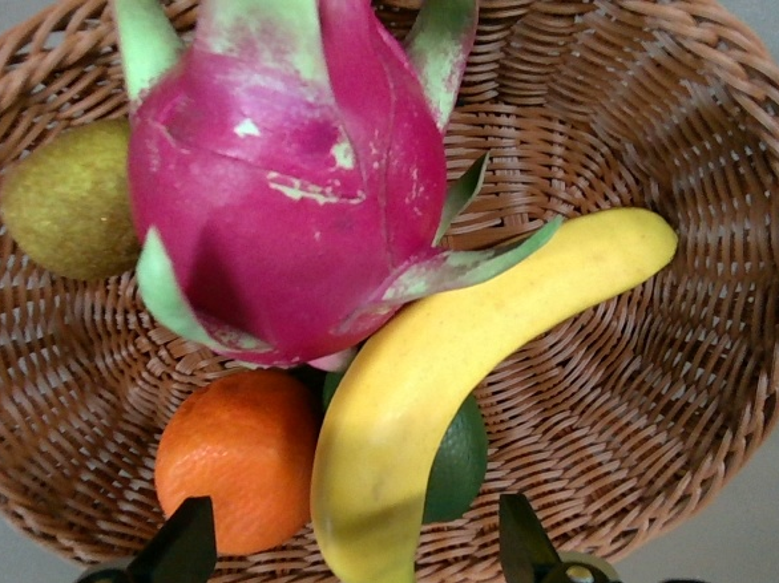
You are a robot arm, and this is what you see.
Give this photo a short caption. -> Assorted fruit in a wicker basket
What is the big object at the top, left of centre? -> It is a pink dragon fruit with green-tipped scales.
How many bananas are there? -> Just one
Tell me the along-axis distance from the gripper's tips to the basket at (681, 400). Give it in cm. -> 5.0
